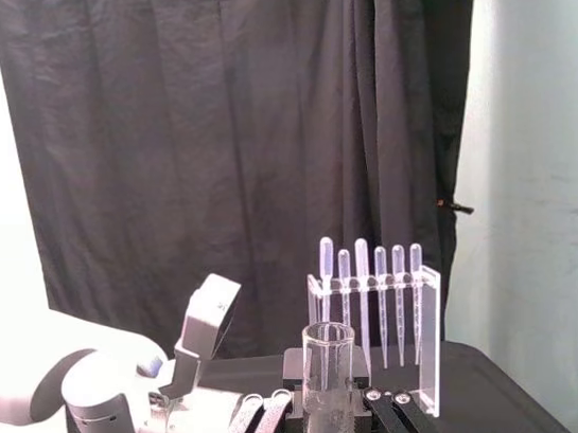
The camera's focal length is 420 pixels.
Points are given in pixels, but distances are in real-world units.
the spot at pixel (77, 290) distance from the spot at pixel (192, 403): 1.2 m
camera range to the spot at pixel (142, 332): 1.3 m
lens-to-spot at pixel (192, 403) distance: 0.4 m
camera range to the spot at pixel (28, 193): 1.3 m
the spot at pixel (462, 276) distance from lens: 1.4 m
